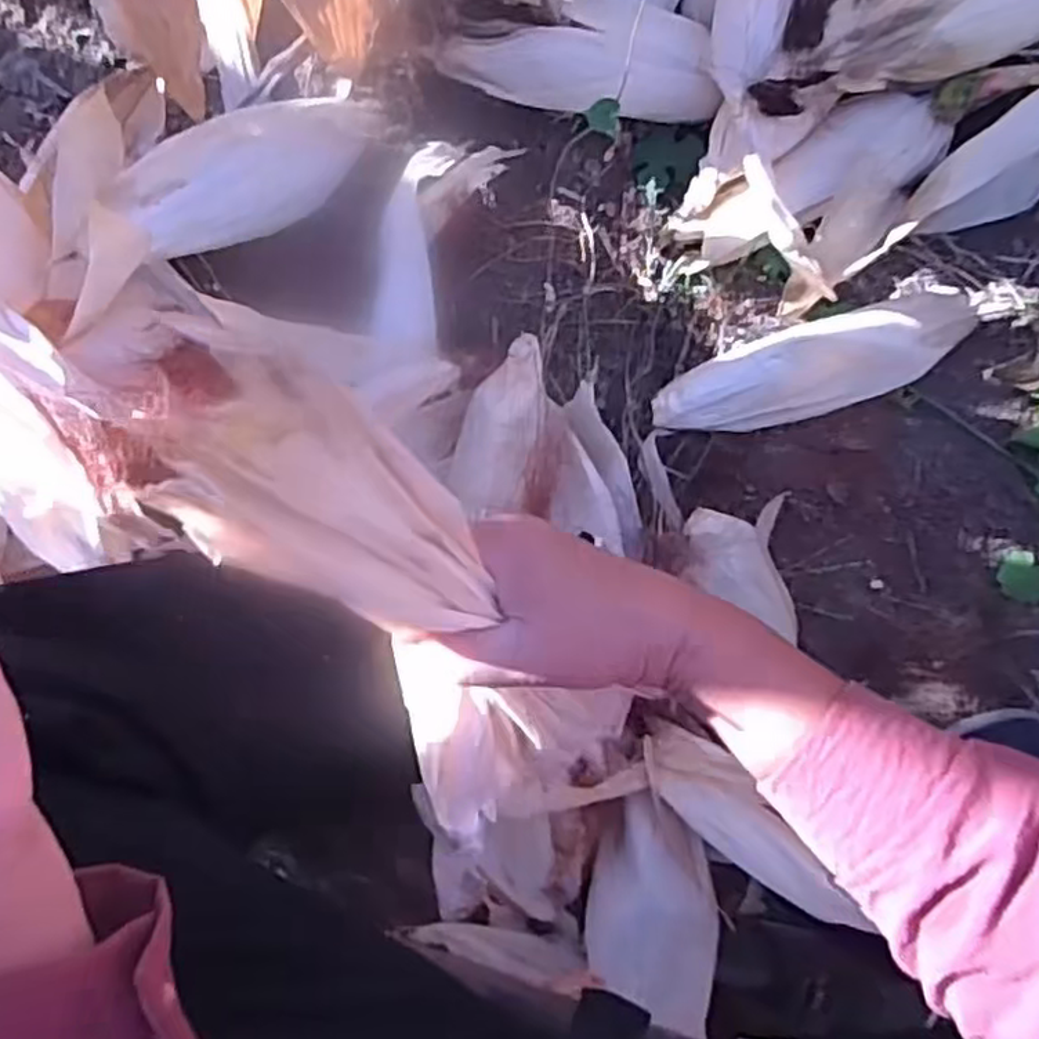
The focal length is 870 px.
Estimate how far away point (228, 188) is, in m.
0.616
